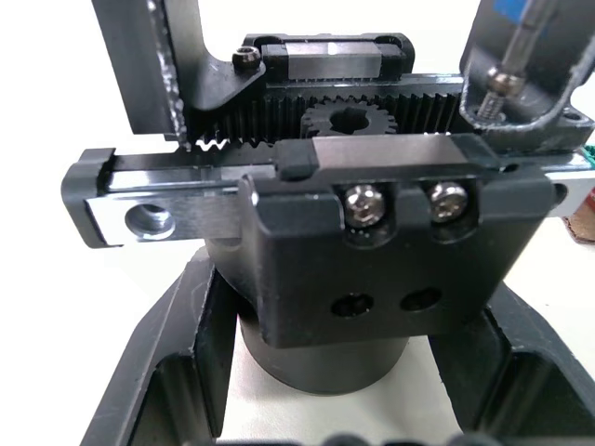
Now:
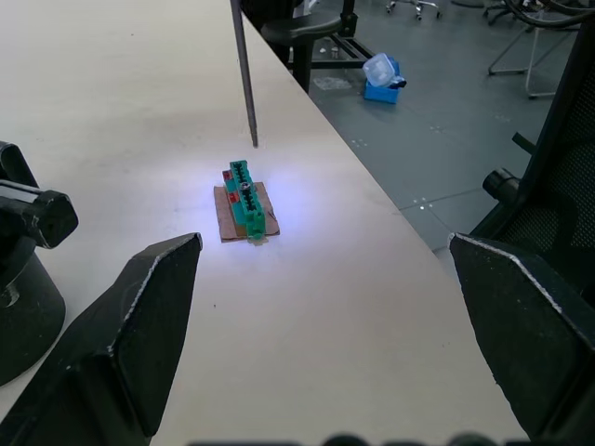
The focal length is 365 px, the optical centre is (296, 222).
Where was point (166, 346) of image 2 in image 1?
on the gripper
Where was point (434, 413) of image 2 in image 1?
out of view
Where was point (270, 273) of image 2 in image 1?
out of view
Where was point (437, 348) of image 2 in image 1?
out of view
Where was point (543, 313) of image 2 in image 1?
on the gripper
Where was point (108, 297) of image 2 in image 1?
on the gripper
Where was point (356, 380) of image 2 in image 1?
out of view
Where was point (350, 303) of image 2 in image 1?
out of view
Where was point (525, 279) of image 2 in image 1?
on the gripper
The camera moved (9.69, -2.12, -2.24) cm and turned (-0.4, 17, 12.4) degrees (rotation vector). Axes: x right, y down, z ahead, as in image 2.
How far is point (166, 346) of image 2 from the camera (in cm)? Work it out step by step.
Match in image 1: it moves with the camera, so can't triangulate
Depth by eye ≈ 7.4 cm
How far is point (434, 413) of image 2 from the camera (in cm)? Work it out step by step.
Match in image 1: out of view, so can't triangulate
Depth by eye ≈ 12.0 cm
